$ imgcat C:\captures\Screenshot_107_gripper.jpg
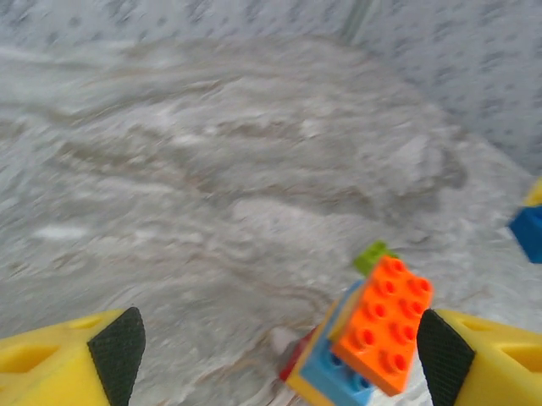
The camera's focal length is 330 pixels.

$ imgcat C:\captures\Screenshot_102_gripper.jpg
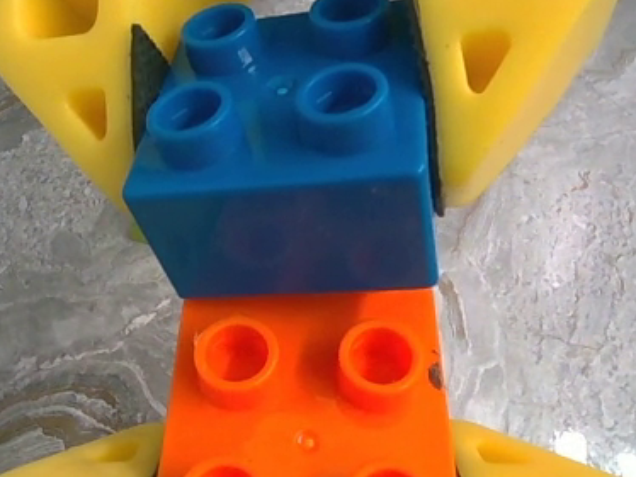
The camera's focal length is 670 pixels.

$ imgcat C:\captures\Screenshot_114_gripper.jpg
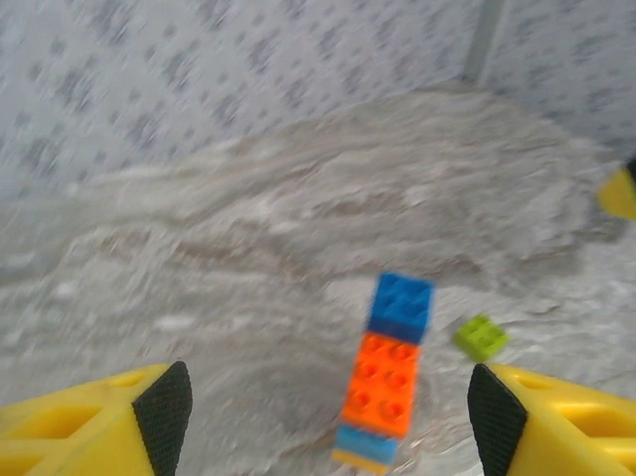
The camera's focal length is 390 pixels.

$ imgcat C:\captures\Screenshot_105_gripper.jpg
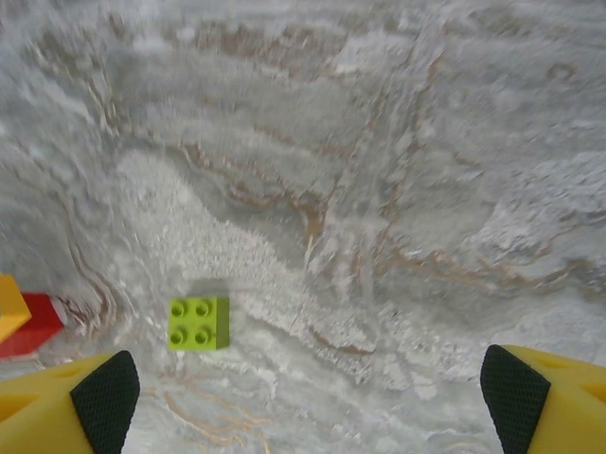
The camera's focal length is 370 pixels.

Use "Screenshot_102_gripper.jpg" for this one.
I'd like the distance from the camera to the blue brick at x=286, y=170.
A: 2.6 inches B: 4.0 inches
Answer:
A
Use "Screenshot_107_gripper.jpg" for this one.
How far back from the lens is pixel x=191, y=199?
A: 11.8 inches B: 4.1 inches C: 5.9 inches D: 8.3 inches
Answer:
A
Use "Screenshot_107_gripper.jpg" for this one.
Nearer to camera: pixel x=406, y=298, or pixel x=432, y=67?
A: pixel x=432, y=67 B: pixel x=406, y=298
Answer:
B
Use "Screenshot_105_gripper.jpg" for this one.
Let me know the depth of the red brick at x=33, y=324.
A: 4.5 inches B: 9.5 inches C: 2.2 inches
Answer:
B
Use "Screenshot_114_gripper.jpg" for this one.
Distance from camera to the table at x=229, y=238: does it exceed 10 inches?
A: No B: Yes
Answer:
B
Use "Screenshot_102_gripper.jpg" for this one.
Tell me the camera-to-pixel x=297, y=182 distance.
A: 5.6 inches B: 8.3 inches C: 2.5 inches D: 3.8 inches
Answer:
C
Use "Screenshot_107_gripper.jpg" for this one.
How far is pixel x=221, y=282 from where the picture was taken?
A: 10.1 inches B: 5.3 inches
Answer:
A
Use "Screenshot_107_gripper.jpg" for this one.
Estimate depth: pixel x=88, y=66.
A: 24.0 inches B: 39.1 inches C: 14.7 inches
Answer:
C
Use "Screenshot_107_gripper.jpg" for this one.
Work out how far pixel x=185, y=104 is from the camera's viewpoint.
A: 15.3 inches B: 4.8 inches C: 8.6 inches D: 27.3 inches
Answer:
A
